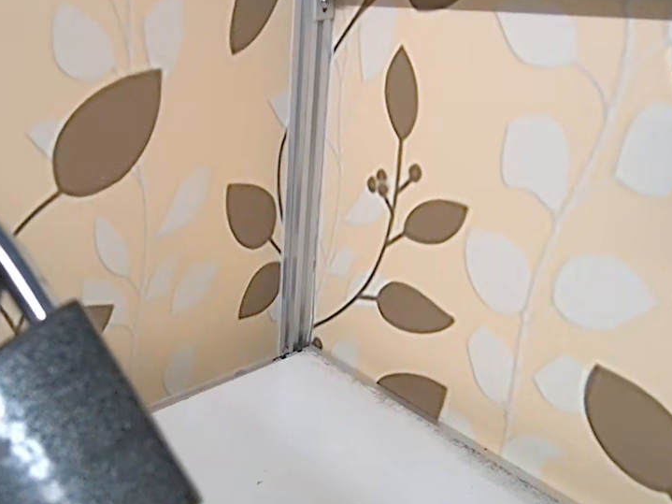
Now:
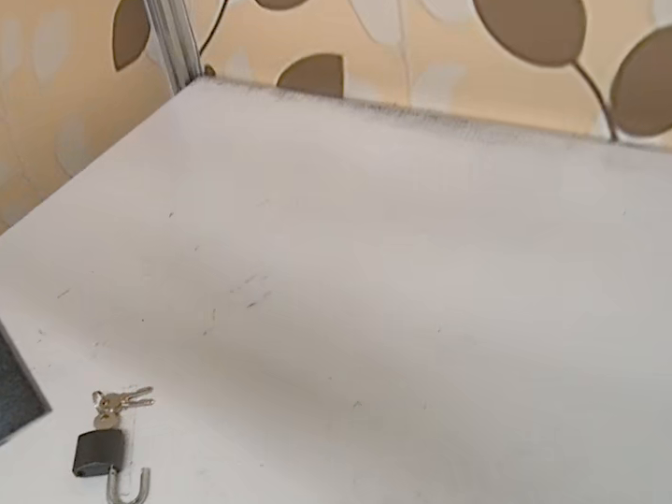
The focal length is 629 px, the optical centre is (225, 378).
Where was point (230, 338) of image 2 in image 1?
out of view
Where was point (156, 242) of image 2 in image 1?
out of view
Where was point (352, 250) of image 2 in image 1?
out of view
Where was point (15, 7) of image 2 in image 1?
[176, 251]
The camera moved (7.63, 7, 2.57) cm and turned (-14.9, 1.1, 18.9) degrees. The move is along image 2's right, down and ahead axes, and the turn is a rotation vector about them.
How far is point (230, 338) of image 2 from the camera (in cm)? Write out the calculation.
In image 1: out of view, so can't triangulate
Depth ≈ 47.8 cm
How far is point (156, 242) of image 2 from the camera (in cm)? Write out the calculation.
In image 1: out of view, so can't triangulate
Depth ≈ 58.1 cm
